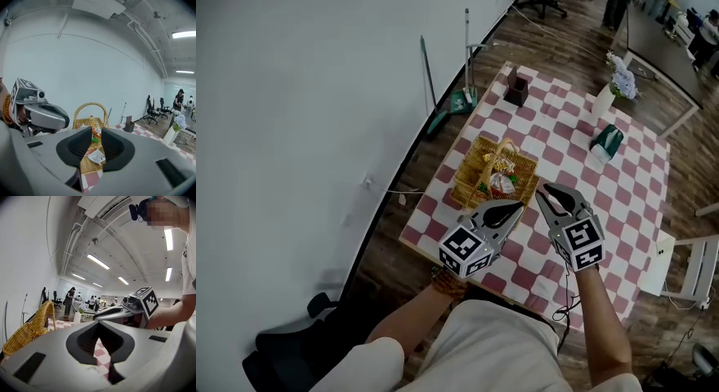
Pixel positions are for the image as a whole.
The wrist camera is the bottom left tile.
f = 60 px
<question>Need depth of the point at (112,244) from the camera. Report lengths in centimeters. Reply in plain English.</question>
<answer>Looking through the camera, the point at (112,244) is about 190.8 cm away.</answer>
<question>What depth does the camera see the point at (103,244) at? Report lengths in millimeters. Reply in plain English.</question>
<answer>The estimated depth of the point at (103,244) from the camera is 2047 mm.</answer>
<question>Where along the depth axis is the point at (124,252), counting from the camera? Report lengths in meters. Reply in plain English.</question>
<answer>Measured from the camera, the point at (124,252) is 2.151 m away.</answer>
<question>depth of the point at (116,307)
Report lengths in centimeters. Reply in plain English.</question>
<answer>The camera is separated from the point at (116,307) by 19.1 cm.</answer>
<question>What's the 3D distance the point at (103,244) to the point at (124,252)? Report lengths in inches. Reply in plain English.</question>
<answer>The Euclidean distance from the point at (103,244) to the point at (124,252) measures 38.1 in.</answer>
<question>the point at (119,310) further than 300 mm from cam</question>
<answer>No</answer>
